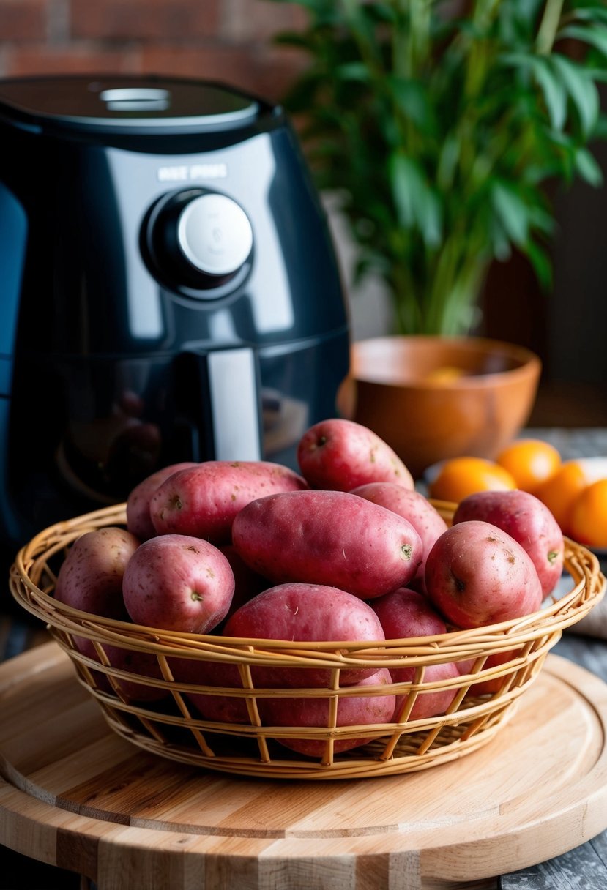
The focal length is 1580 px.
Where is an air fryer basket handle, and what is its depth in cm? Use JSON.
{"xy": [224, 403], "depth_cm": 106.3}
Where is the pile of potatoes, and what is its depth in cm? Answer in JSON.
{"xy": [310, 575], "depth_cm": 85.8}
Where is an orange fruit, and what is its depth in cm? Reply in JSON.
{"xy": [469, 479], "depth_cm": 116.3}
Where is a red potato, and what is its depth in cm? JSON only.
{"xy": [329, 542], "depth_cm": 85.4}
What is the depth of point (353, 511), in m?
0.86
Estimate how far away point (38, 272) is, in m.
1.05
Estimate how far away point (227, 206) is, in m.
1.07
